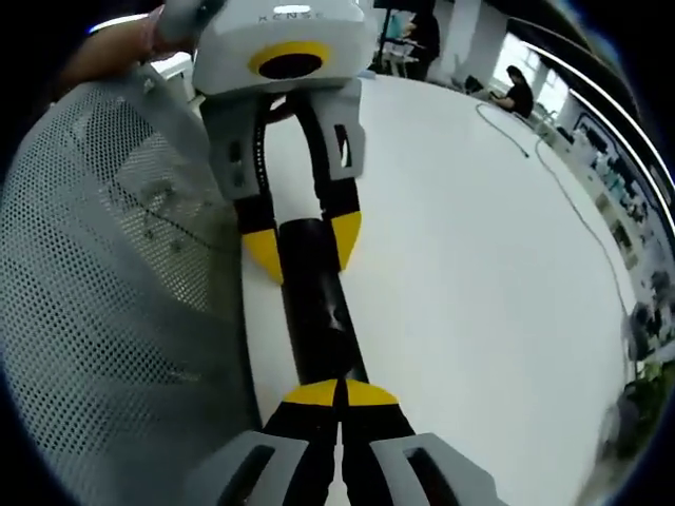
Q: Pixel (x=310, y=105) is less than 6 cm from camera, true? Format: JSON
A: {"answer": false}
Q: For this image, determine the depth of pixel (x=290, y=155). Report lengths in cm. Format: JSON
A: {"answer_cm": 23.9}
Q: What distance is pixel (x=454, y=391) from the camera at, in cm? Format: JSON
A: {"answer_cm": 13.1}
